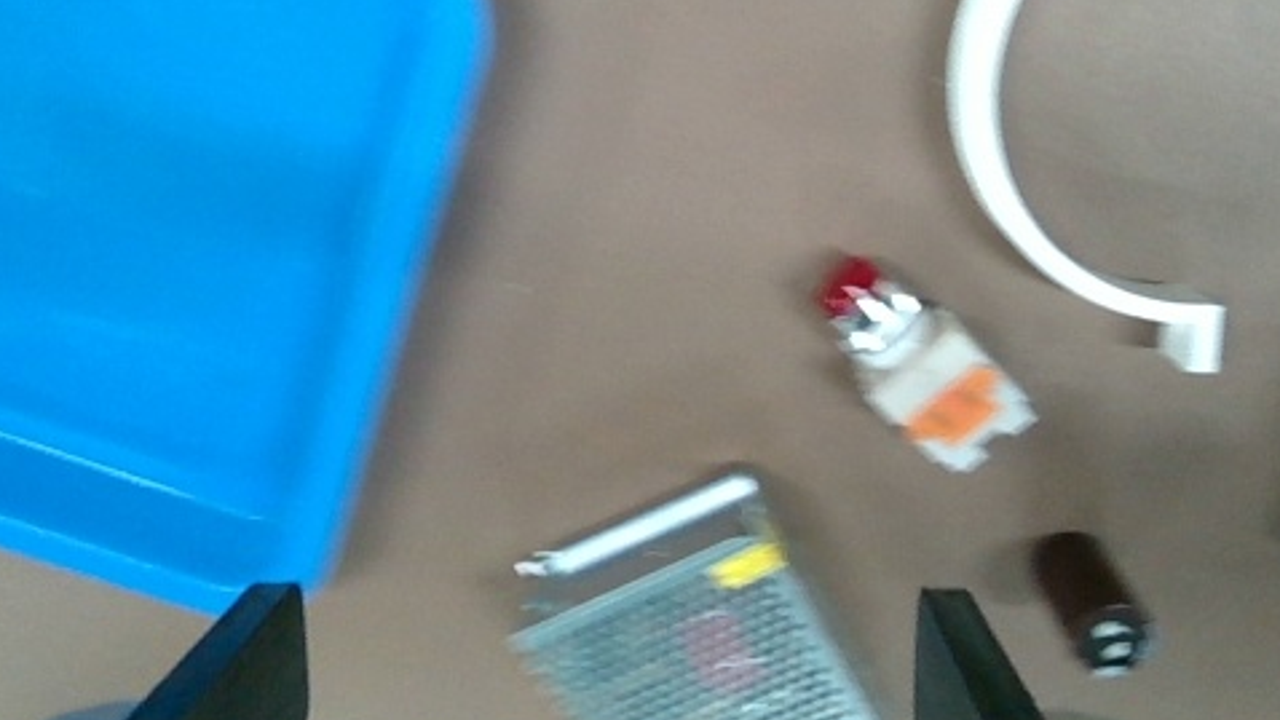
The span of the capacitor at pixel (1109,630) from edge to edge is 2.6cm.
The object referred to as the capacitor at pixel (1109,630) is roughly 5.2cm long.
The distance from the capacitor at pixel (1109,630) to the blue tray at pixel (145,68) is 37.9cm.
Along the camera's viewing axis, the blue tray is 34.6cm out.
